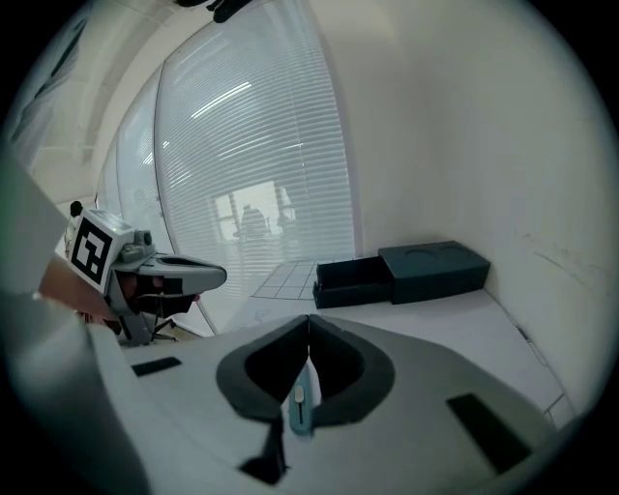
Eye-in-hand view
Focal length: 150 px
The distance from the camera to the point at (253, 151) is 19 inches.
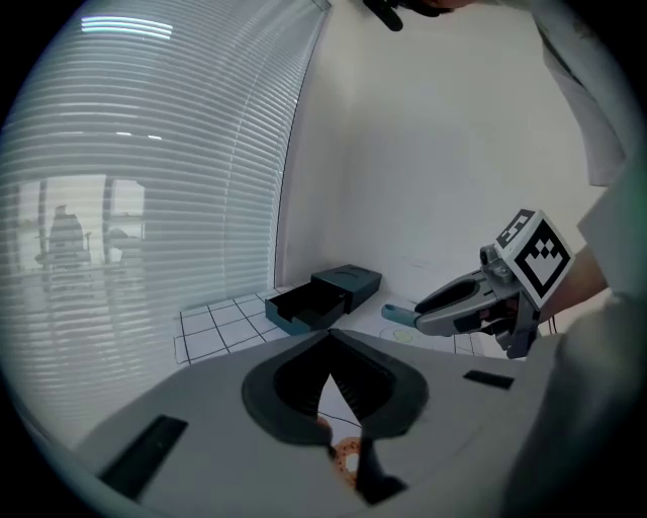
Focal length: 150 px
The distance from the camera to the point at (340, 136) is 22 inches.
